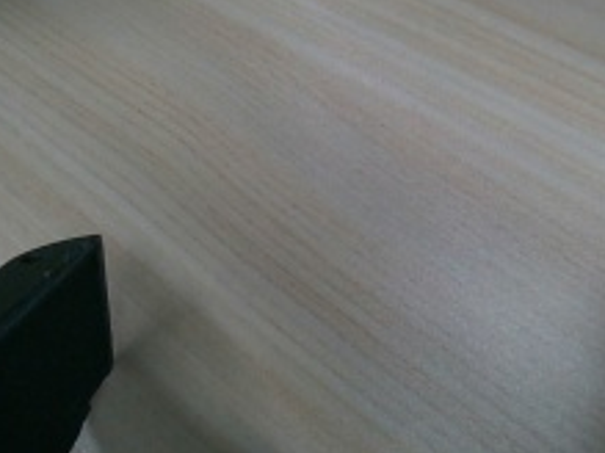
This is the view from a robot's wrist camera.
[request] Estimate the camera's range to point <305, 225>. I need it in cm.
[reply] 11.3 centimeters.
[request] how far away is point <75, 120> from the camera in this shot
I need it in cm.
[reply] 12.6 centimeters.
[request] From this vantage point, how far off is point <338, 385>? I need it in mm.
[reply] 100 millimeters.
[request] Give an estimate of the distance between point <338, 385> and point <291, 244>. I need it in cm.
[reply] 2.7 centimeters.
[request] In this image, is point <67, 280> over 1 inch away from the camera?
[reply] Yes.
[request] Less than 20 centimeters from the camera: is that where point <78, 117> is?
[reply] Yes.
